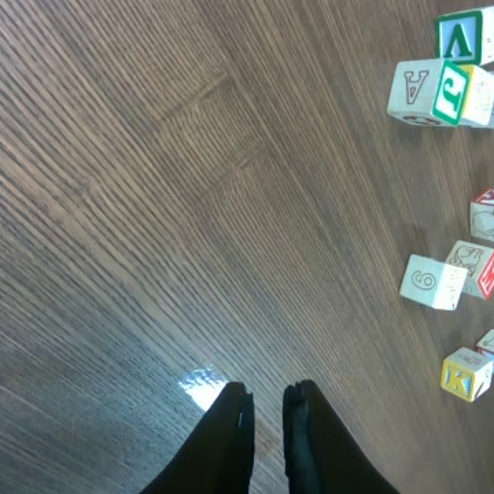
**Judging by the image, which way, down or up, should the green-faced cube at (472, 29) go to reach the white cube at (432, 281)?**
down

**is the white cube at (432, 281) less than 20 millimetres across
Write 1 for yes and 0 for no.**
0

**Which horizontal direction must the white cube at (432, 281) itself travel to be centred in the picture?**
left

